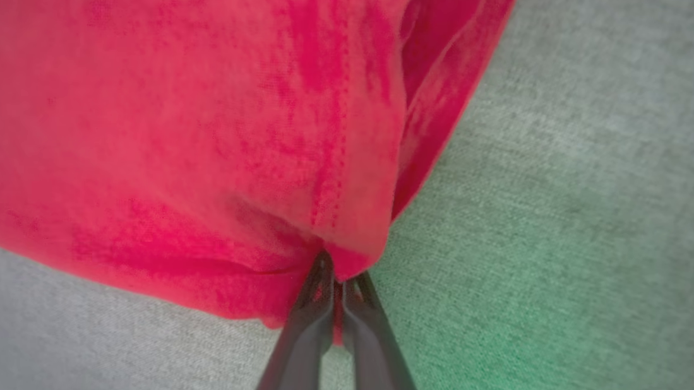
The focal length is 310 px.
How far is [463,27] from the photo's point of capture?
7.5 cm

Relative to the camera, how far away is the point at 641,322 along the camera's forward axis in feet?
0.258

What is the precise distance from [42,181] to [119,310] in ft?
0.176

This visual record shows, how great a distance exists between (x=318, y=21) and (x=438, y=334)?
91 mm

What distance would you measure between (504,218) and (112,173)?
0.119 metres

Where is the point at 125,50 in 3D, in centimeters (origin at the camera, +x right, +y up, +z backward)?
(-6.5, 4.2, -9.2)

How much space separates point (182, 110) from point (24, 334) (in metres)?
0.141

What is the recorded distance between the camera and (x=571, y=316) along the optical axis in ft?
0.268

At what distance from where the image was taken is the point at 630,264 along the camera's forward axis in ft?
0.256

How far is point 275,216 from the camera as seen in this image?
90mm

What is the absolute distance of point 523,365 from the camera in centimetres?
8.5

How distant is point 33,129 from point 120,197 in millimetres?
40

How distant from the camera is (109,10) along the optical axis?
0.091m

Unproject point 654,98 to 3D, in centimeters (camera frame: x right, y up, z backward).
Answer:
(7.2, 2.3, -7.5)

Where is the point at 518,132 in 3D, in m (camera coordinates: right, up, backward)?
(0.042, 0.015, -0.080)

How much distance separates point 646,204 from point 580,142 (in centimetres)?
2.2

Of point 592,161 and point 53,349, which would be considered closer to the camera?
point 592,161

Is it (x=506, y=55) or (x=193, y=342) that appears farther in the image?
(x=193, y=342)

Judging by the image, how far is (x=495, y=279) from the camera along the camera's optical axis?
84mm

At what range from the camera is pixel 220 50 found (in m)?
0.087

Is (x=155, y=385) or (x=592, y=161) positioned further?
(x=155, y=385)
